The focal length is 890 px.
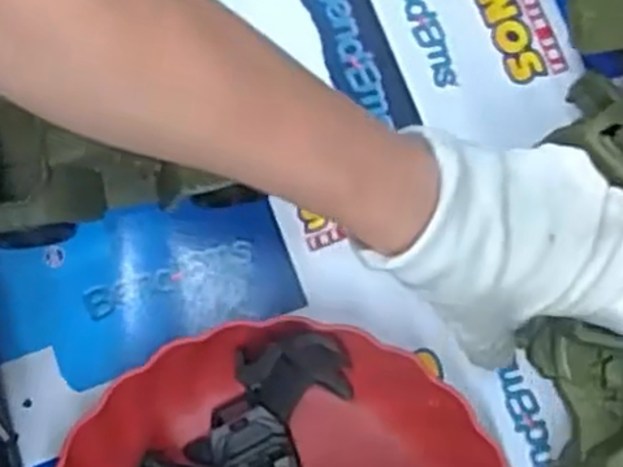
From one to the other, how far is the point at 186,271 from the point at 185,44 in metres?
0.22

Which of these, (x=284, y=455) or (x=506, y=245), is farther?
(x=284, y=455)

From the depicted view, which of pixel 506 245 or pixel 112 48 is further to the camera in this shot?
pixel 506 245

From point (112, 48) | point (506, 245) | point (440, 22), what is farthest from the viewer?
point (440, 22)

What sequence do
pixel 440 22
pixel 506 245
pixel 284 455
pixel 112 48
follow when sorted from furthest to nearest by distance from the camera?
pixel 440 22 > pixel 284 455 > pixel 506 245 > pixel 112 48

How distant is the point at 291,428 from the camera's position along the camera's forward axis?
507 millimetres

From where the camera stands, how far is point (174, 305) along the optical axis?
0.52 meters

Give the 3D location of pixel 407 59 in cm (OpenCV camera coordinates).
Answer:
(5.9, -10.7, 54.4)

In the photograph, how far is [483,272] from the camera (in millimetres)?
390

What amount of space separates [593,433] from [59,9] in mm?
341

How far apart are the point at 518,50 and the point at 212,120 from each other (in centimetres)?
27.6

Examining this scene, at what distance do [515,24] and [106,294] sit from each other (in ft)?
0.97

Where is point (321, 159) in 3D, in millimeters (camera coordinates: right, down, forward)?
(4, -30, 355)

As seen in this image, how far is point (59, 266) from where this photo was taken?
0.52 meters

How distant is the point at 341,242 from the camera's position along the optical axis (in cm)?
52.3

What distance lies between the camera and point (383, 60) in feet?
1.79

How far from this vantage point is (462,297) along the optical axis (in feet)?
1.32

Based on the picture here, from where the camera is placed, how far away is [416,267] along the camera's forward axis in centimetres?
38.8

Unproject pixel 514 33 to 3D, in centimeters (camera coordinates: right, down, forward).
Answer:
(12.4, -12.3, 54.6)

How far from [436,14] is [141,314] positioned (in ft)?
0.83

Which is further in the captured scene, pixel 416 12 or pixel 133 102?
pixel 416 12

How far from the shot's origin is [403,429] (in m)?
0.50

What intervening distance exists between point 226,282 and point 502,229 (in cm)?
18.7
